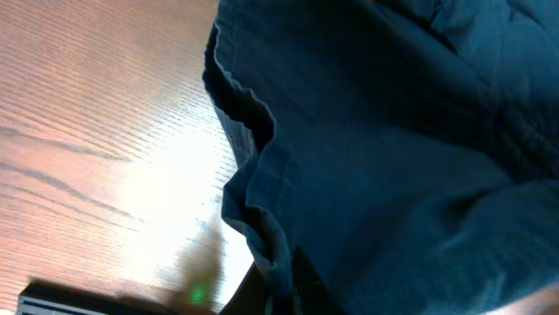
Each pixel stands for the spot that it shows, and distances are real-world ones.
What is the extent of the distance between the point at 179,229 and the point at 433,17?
35.3cm

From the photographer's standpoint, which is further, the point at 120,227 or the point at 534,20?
the point at 120,227

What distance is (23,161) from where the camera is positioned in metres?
0.300

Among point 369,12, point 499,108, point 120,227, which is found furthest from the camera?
point 120,227

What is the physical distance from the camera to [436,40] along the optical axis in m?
0.271

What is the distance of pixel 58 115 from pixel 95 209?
0.110 m

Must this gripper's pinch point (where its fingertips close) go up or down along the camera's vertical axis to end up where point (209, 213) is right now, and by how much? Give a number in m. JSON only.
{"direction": "down", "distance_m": 0.031}

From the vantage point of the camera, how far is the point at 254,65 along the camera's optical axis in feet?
0.841

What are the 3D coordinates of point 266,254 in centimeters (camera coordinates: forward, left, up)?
(8.4, 0.5, -2.9)

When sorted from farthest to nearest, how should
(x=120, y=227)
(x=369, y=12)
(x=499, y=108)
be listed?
(x=120, y=227), (x=499, y=108), (x=369, y=12)

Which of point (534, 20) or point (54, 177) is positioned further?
point (54, 177)

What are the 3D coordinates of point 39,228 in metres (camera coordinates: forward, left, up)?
(0.329, 0.284, -0.083)

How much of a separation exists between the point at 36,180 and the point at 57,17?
0.572 ft

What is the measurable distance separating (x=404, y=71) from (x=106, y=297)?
0.453m

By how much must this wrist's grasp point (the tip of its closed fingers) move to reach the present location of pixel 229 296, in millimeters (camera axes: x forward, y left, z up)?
(286, 71, -153)

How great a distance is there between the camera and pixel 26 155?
0.298m

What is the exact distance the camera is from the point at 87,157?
302 millimetres

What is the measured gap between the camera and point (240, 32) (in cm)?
25.4

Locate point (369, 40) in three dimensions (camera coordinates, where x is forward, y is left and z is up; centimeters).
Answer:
(27.0, -8.3, 11.2)

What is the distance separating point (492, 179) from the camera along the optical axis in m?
0.301

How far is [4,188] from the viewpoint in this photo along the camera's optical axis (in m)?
0.309

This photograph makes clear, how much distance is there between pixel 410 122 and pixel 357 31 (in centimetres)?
10.5

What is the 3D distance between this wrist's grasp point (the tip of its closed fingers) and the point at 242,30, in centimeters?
22.0

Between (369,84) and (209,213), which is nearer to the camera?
(369,84)

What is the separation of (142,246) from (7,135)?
18.2 centimetres

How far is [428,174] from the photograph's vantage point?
28.9 cm

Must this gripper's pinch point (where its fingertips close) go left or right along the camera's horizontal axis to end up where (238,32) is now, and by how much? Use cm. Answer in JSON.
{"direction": "left", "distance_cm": 3.8}
